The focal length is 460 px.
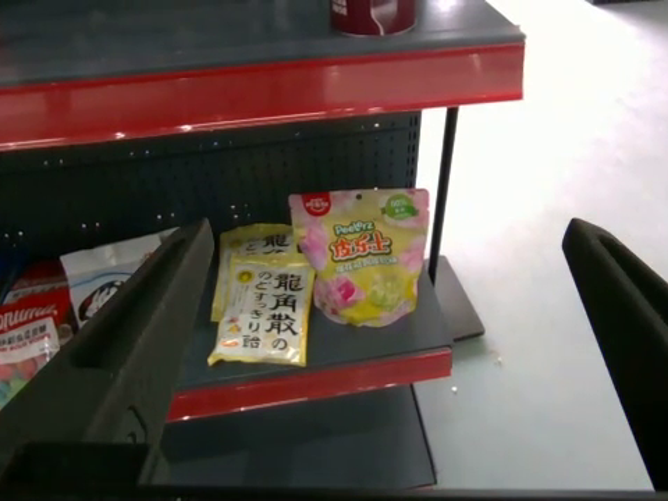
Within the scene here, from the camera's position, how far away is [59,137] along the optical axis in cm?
31.8

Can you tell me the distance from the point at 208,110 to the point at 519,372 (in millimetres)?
1100

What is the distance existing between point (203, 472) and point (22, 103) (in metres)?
0.858

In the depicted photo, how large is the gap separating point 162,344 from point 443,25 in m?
0.336

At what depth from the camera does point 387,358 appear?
63.7 cm

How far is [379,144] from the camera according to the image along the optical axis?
746mm

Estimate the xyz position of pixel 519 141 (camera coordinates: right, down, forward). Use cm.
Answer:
(76.4, -44.7, 184.4)

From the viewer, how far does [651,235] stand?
4.903 ft

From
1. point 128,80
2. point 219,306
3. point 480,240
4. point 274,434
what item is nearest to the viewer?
point 128,80

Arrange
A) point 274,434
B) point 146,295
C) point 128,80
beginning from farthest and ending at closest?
point 274,434 > point 128,80 > point 146,295

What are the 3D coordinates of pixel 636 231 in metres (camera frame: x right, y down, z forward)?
(1.031, -0.063, 1.510)

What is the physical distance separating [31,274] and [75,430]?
836 millimetres

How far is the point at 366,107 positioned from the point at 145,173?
1.646 ft

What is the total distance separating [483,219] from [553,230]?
23.1 centimetres

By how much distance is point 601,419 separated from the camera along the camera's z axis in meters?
1.078

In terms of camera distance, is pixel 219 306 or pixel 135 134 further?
pixel 219 306

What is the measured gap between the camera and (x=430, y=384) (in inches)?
45.23

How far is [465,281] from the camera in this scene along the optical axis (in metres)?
1.373

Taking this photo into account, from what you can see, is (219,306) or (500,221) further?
(500,221)

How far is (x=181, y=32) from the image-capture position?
0.362 m

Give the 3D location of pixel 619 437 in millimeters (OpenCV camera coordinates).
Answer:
(676, 443, 1049)

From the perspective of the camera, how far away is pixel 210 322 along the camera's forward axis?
68.4cm

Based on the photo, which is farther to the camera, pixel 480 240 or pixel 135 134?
pixel 480 240
